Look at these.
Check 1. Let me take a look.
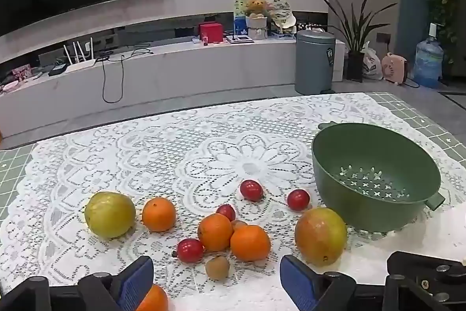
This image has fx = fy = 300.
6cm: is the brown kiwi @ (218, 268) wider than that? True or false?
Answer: false
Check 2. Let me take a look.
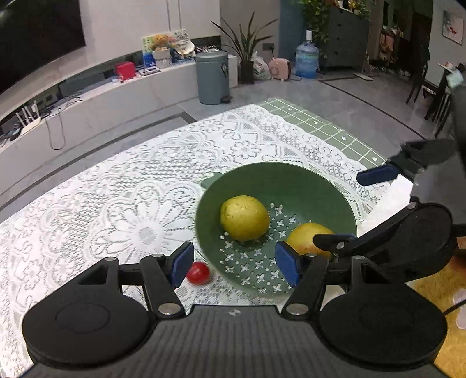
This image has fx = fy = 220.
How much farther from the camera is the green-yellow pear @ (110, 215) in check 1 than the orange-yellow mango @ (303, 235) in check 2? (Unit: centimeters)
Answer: 10.0
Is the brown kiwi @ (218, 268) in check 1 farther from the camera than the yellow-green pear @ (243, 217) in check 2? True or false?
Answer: true
